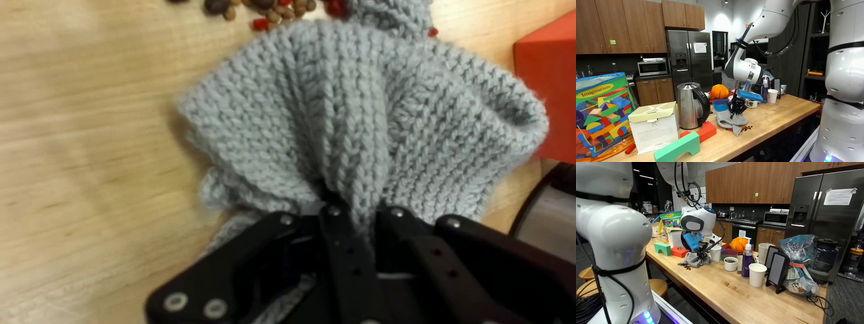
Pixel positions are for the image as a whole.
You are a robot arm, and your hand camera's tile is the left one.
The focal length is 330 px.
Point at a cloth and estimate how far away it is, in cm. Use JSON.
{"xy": [351, 103], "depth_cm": 12.1}
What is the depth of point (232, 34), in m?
0.138
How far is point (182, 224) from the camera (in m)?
0.151
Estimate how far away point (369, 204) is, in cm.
12.9
